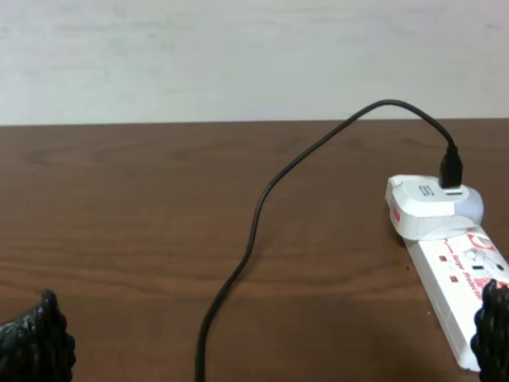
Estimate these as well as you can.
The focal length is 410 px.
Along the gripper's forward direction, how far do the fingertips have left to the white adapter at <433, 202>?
0.220m

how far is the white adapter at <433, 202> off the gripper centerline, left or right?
0.133m right

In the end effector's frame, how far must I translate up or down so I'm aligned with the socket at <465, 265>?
0.106m down

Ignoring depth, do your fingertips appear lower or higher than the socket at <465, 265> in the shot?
lower

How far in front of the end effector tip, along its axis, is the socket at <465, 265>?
0.178m

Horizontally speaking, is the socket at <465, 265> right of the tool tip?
yes

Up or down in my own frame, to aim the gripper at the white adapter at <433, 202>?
down

